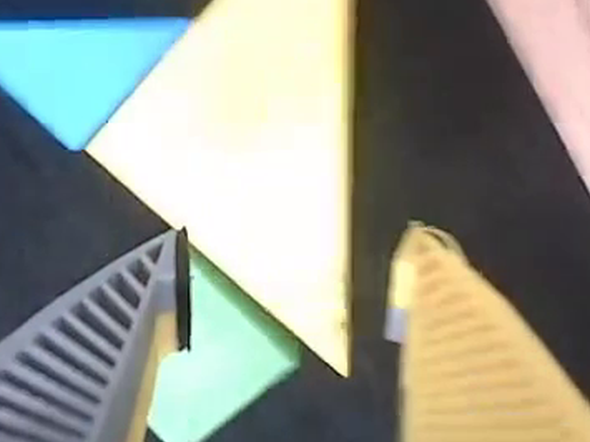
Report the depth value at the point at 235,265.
Approximately 14.2 centimeters.

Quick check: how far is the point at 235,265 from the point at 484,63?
It comes to 5.8 centimeters.

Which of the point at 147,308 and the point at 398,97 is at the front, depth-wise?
Closer: the point at 147,308

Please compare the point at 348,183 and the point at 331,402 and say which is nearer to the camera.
The point at 348,183 is nearer the lens.

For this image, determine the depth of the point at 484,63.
About 13.5 centimeters from the camera.

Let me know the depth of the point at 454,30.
13.3 centimeters from the camera.

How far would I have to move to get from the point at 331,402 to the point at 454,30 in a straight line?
Best guess: 7.9 centimeters.

